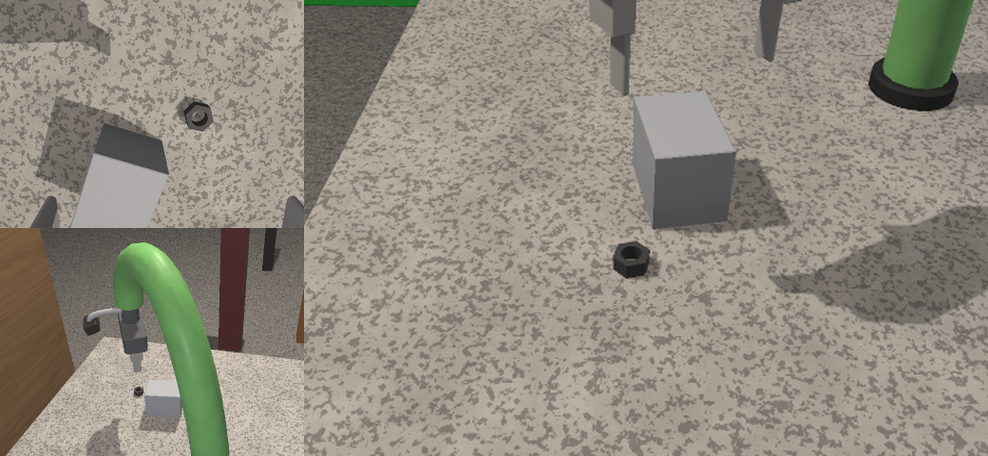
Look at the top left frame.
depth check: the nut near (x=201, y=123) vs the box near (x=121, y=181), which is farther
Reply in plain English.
Seen from the camera, of the nut near (x=201, y=123) and the box near (x=121, y=181) the further one is the nut.

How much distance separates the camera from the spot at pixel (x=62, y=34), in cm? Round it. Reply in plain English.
The z-distance from the camera to the spot at pixel (x=62, y=34) is 25 cm.

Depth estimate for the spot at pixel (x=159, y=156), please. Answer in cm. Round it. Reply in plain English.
The spot at pixel (x=159, y=156) is at a depth of 25 cm.

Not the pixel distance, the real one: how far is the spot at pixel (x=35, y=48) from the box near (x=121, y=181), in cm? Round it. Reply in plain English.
Taking depth into account, the spot at pixel (x=35, y=48) and the box near (x=121, y=181) are 15 cm apart.

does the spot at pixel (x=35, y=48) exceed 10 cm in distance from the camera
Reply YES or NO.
YES

